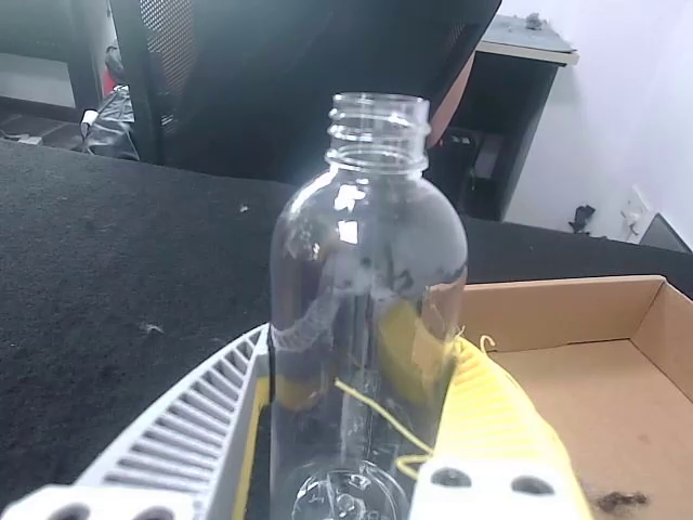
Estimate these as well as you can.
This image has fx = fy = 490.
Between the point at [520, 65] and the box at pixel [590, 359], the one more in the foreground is the box at pixel [590, 359].
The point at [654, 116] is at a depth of 145.2 cm.
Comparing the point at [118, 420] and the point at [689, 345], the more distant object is the point at [689, 345].
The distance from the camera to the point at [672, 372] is 29.9 cm.
